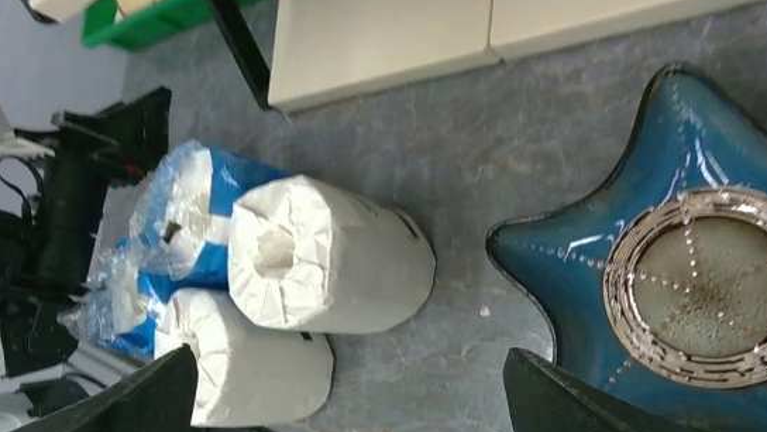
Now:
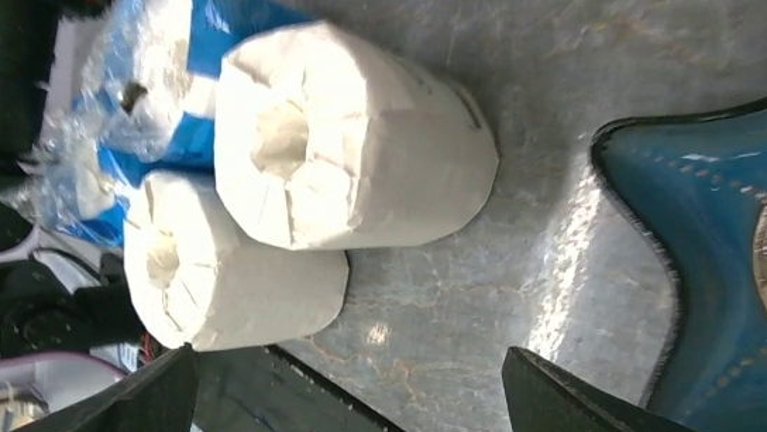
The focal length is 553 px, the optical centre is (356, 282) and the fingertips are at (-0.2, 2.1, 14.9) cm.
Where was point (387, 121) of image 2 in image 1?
[346, 233]
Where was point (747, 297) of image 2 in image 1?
[605, 335]
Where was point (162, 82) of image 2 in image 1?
[191, 222]
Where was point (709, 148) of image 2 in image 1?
[562, 236]
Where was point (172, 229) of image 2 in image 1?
[194, 331]
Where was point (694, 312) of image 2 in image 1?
[565, 355]
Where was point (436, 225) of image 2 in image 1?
[393, 308]
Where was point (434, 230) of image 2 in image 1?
[393, 314]
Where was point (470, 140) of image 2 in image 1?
[410, 246]
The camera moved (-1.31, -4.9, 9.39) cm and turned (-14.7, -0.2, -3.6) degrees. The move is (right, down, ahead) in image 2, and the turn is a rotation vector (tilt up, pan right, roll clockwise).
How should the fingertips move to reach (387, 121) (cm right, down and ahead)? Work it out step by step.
In image 1: (346, 233)
Lens distortion: small
With the camera's turn undone = (346, 233) rotated by (14.7, 0.2, 3.6) degrees = (355, 83)
Shift in y = 83 - 121 = -38 px
Pixels from centre = 83 - 282 = -199 px
Depth = (focal length × move down - pixels from centre × move ahead) / shift = (553 × (-4.9) - (-199) × 9.39) / (-38) = (-2709.7 - (-1868.61)) / (-38) = -841.09 / (-38) = 22.1 cm
Right of the camera = (x - centre x) × depth / focal length = (387 - 356) × 22.1 / 553 = 1.2 cm
Down from the camera = (y - centre y) × depth / focal length = (121 - 282) × 22.1 / 553 = -6.4 cm
Offset = (right, down, depth) - fingertips = (1.2, -6.4, 22.1) - (-0.2, 2.1, 14.9) = (1.4, -8.5, 7.2) cm
Would closing now pinch that exact spot? no
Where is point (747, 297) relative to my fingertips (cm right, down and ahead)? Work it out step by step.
In image 1: (605, 335)
Lens distortion: small
With the camera's turn undone = (605, 335) rotated by (14.7, 0.2, 3.6) degrees = (609, 208)
Shift in x = 609 - 747 = -138 px
Pixels from centre = 609 - 356 = 253 px
Depth = (focal length × move right - pixels from centre × move ahead) / shift = (553 × (-1.31) - 253 × 9.39) / (-138) = (-724.43 - 2375.67) / (-138) = -3100.1 / (-138) = 22.5 cm
Right of the camera ≈ 16.1 cm
Down from the camera ≈ 0.6 cm
Offset = (right, down, depth) - fingertips = (16.1, 0.6, 22.5) - (-0.2, 2.1, 14.9) = (16.3, -1.5, 7.6) cm
Would closing now pinch that exact spot? no
